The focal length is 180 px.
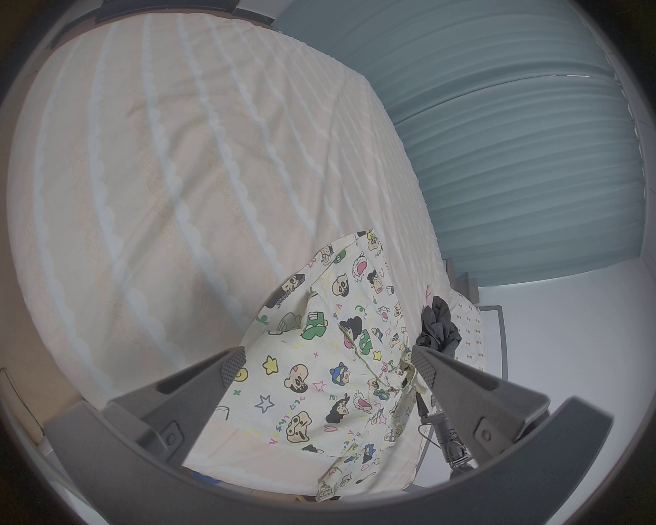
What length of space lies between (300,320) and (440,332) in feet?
2.099

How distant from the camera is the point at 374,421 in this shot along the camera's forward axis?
12.14 inches

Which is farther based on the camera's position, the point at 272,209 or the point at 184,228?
the point at 272,209

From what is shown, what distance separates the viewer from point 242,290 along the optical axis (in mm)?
184

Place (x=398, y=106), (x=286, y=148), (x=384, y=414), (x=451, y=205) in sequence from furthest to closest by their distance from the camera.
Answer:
(x=451, y=205)
(x=398, y=106)
(x=384, y=414)
(x=286, y=148)

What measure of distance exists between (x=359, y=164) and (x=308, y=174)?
0.737 feet

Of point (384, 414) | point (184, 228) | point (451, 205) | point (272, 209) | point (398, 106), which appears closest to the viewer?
point (184, 228)

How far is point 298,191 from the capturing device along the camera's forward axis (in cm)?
26.1

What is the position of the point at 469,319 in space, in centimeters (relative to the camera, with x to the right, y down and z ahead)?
(106.3, 42.6, 106.7)

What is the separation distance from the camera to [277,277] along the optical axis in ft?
0.715

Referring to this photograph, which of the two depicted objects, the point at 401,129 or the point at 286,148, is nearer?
the point at 286,148

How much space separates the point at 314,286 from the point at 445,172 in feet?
4.752

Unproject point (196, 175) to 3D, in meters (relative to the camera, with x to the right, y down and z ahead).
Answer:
(-0.144, -0.096, 0.157)

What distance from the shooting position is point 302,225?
0.841 feet

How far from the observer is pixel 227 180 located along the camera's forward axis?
18.4 cm

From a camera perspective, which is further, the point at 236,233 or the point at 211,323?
the point at 236,233

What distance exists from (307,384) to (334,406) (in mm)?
87

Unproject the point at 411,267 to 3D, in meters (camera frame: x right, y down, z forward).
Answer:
(0.305, 0.017, 0.607)

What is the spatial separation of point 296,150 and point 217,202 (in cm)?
17.3

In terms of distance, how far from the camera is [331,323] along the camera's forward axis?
0.793 feet

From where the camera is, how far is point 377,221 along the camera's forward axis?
0.442 meters

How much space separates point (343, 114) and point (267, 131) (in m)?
0.338

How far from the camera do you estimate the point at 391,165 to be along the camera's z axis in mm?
663
